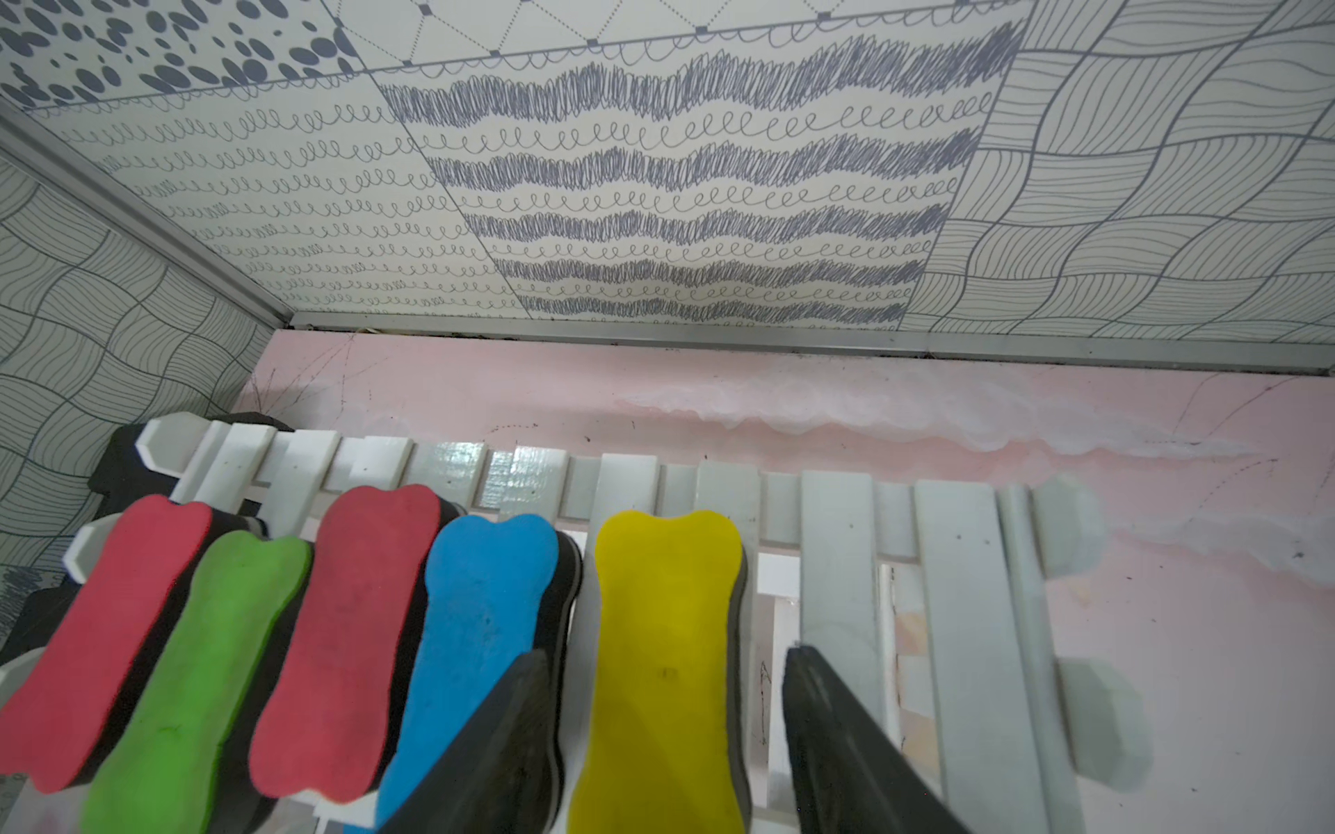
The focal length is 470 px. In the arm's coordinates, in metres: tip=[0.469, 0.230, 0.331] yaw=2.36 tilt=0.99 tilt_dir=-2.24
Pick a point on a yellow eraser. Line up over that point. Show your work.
Yellow eraser: pixel (665, 577)
Spot straight below the gripper: (669, 676)
Error right in the picture ≈ -0.001 m
Error up in the picture ≈ 0.020 m
Picture right, in the arm's axes = (cos(yaw), sin(yaw)) = (cos(2.36), sin(2.36)) = (-0.710, 0.704)
Picture up, in the arm's axes = (-sin(yaw), cos(yaw)) = (-0.704, -0.710)
Move = error right × picture right + error up × picture up = -0.001 × (-0.710, 0.704) + 0.020 × (-0.704, -0.710) = (-0.013, -0.015) m
New position = tip + move = (0.469, 0.230) + (-0.013, -0.015) = (0.456, 0.215) m
Length of the move = √((-0.013)² + (-0.015)²) = 0.01985 m
Lined up already (within 0.02 m)? 0.01985 < 0.02, so yes
